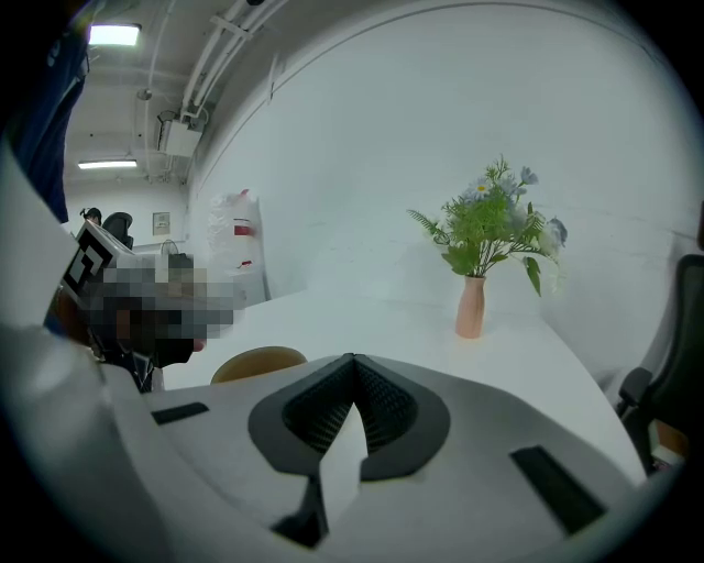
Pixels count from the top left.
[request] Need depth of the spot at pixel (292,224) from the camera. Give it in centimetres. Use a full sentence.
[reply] The camera is separated from the spot at pixel (292,224) by 80.0 centimetres.
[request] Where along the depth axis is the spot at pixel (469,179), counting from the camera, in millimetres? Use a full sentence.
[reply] The depth of the spot at pixel (469,179) is 376 millimetres.
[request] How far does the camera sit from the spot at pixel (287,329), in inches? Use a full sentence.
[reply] From where the picture was taken, the spot at pixel (287,329) is about 15.6 inches away.
